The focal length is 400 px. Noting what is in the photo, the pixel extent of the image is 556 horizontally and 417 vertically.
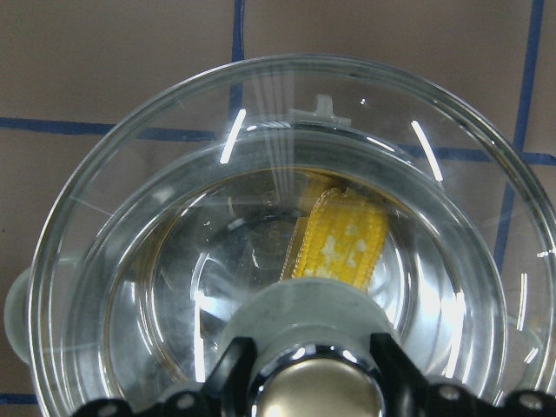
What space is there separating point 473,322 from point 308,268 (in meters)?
0.099

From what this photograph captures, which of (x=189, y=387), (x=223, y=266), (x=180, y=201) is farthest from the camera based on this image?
(x=223, y=266)

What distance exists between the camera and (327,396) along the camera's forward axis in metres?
0.118

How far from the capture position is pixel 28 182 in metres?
0.324

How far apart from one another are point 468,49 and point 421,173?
188 mm

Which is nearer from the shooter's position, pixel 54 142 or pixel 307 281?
pixel 307 281

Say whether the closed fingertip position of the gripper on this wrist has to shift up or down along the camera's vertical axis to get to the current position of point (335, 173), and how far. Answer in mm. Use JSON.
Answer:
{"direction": "up", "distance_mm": 77}

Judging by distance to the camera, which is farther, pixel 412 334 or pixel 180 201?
pixel 412 334

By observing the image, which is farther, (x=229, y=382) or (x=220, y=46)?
(x=220, y=46)

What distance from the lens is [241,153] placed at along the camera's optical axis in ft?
0.633

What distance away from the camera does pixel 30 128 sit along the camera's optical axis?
1.036ft

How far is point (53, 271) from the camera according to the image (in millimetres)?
178

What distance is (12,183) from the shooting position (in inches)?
12.72

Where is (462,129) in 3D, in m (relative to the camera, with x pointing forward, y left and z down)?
(0.181, -0.081, -0.035)

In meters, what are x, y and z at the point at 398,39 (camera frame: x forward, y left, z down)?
(0.323, -0.093, -0.134)

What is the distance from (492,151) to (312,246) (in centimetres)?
12.0

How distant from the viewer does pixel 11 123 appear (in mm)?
314

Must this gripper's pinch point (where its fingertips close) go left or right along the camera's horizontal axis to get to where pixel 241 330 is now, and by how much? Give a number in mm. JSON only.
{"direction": "left", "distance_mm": 26}

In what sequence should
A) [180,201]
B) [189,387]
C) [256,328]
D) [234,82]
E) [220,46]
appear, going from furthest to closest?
[220,46] > [180,201] > [234,82] > [256,328] > [189,387]

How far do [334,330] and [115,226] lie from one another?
0.116m

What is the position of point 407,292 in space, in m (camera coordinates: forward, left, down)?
(0.278, -0.086, 0.060)

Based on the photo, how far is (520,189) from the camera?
181mm

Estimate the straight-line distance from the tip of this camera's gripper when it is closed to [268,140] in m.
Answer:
0.098

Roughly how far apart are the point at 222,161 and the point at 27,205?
8.85 inches

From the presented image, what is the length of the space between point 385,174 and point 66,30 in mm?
269

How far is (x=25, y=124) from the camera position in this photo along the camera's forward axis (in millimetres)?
315

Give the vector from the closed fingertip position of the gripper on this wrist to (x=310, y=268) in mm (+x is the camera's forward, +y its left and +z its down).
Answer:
(100, -7, -20)
